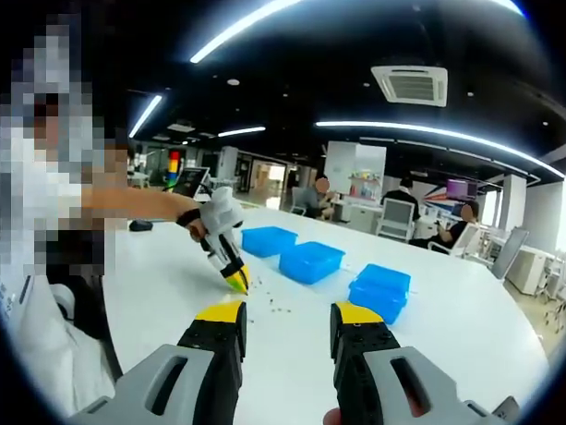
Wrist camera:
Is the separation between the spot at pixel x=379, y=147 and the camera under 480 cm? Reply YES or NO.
YES

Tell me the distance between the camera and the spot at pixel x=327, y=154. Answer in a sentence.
The estimated depth of the spot at pixel x=327, y=154 from the camera is 416 cm.

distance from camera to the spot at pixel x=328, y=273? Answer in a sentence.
Along the camera's viewing axis, the spot at pixel x=328, y=273 is 46 cm out.

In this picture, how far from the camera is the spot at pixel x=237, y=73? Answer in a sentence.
The spot at pixel x=237, y=73 lies at roughly 241 cm from the camera.

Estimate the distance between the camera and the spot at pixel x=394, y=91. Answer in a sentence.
Along the camera's viewing axis, the spot at pixel x=394, y=91 is 180 cm out.

